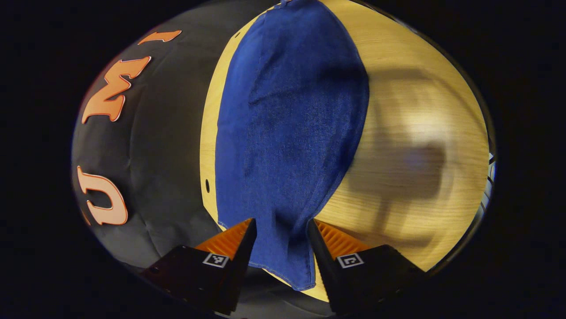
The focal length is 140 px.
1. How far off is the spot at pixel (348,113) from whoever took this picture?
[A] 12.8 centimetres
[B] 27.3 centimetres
A
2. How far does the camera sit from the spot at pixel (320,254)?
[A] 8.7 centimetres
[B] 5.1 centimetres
A
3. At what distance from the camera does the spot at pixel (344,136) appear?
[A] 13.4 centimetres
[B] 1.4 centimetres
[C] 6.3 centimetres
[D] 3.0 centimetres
A
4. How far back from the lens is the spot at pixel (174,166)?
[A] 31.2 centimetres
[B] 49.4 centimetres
B
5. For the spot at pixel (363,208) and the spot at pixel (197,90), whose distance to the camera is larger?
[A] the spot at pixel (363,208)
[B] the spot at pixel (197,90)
B
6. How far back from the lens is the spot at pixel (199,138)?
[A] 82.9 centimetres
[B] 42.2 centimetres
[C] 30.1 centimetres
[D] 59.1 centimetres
D
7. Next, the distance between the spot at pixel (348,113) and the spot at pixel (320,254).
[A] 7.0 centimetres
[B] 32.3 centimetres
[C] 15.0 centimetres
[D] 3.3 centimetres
C
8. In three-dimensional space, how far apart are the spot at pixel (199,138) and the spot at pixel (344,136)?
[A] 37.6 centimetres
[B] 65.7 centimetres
B
